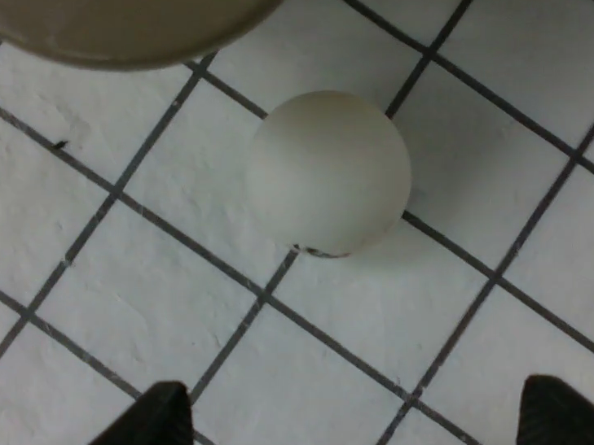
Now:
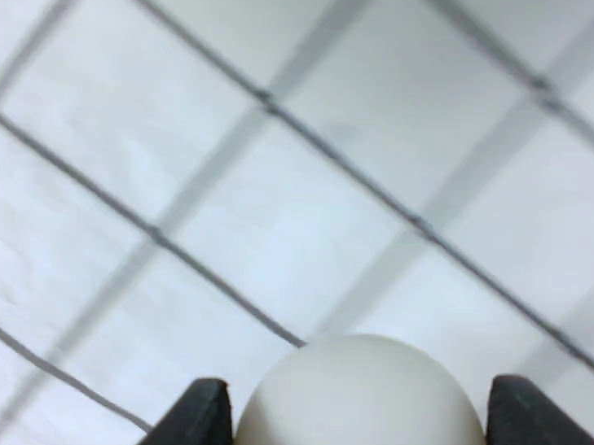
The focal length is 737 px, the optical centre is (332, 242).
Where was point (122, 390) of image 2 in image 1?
[235, 436]
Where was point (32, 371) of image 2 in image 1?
hidden
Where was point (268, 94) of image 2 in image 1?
hidden
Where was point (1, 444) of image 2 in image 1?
out of view
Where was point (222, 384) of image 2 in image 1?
on the gripper
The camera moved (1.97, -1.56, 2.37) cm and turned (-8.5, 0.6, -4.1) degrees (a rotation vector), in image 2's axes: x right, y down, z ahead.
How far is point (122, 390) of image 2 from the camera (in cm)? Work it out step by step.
Same point in image 1: (235, 436)
Lens distortion: small
Without the rotation = (235, 436) rotated by (8.5, -0.6, 4.1) degrees = (220, 316)
Disparity in x = 220 - 122 = 98 px
Pixels from centre = 220 - 332 = -112 px
Depth = (focal length * move right - pixels from centre * move ahead) / disparity = (737 * 1.97 - (-112) * 2.37) / 98 = (1451.89 - (-265.44)) / 98 = 1717.33 / 98 = 17.5 cm
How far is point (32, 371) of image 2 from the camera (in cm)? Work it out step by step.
Same point in image 1: hidden, so can't triangulate
Estimated depth: about 17.3 cm
